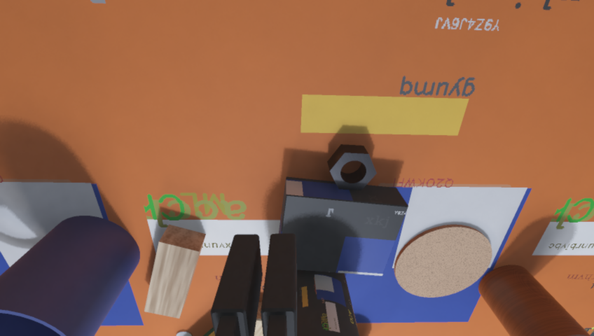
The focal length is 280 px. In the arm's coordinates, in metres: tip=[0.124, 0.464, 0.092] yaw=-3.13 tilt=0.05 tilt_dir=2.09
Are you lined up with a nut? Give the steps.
Nut: pixel (354, 177)
Going straight down, the gripper lands at: (278, 116)
Error right in the picture ≈ 0.060 m
Error up in the picture ≈ -0.051 m
Picture right, in the arm's axes = (cos(yaw), sin(yaw)) = (cos(-3.13), sin(-3.13)) = (-1.000, -0.012)
Picture up, in the arm's axes = (-sin(yaw), cos(yaw)) = (0.012, -1.000)
Move = error right × picture right + error up × picture up = 0.060 × (-1.000, -0.012) + (-0.051) × (0.012, -1.000) = (-0.061, 0.050) m
Goal = tip + move = (0.124, 0.464) + (-0.061, 0.050) = (0.063, 0.514) m
Length of the move = √((-0.061)² + 0.050²) = 0.079 m
Lined up (within 0.02 m)? 0.079 ≥ 0.02, so no
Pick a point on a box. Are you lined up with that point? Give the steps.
Box: pixel (341, 225)
Going straight down, the gripper lands at: (278, 116)
Error right in the picture ≈ 0.048 m
Error up in the picture ≈ -0.084 m
Picture right, in the arm's axes = (cos(yaw), sin(yaw)) = (cos(-3.13), sin(-3.13)) = (-1.000, -0.012)
Picture up, in the arm's axes = (-sin(yaw), cos(yaw)) = (0.012, -1.000)
Move = error right × picture right + error up × picture up = 0.048 × (-1.000, -0.012) + (-0.084) × (0.012, -1.000) = (-0.049, 0.083) m
Goal = tip + move = (0.124, 0.464) + (-0.049, 0.083) = (0.075, 0.547) m
Length of the move = √((-0.049)² + 0.083²) = 0.096 m
Lined up (within 0.02 m)? 0.096 ≥ 0.02, so no
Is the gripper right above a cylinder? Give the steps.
Cylinder: pixel (526, 304)
Going straight down, the gripper lands at: (278, 116)
Error right in the picture ≈ 0.220 m
Error up in the picture ≈ -0.169 m
Picture right, in the arm's axes = (cos(yaw), sin(yaw)) = (cos(-3.13), sin(-3.13)) = (-1.000, -0.012)
Picture up, in the arm's axes = (-sin(yaw), cos(yaw)) = (0.012, -1.000)
Move = error right × picture right + error up × picture up = 0.220 × (-1.000, -0.012) + (-0.169) × (0.012, -1.000) = (-0.222, 0.166) m
Goal = tip + move = (0.124, 0.464) + (-0.222, 0.166) = (-0.098, 0.630) m
Length of the move = √((-0.222)² + 0.166²) = 0.277 m
Lined up (within 0.02 m)? 0.277 ≥ 0.02, so no
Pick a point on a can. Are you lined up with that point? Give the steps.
Can: pixel (324, 304)
Going straight down, the gripper lands at: (278, 116)
Error right in the picture ≈ 0.033 m
Error up in the picture ≈ -0.141 m
Picture right, in the arm's axes = (cos(yaw), sin(yaw)) = (cos(-3.13), sin(-3.13)) = (-1.000, -0.012)
Picture up, in the arm's axes = (-sin(yaw), cos(yaw)) = (0.012, -1.000)
Move = error right × picture right + error up × picture up = 0.033 × (-1.000, -0.012) + (-0.141) × (0.012, -1.000) = (-0.035, 0.141) m
Goal = tip + move = (0.124, 0.464) + (-0.035, 0.141) = (0.089, 0.605) m
Length of the move = √((-0.035)² + 0.141²) = 0.145 m
Lined up (within 0.02 m)? 0.145 ≥ 0.02, so no
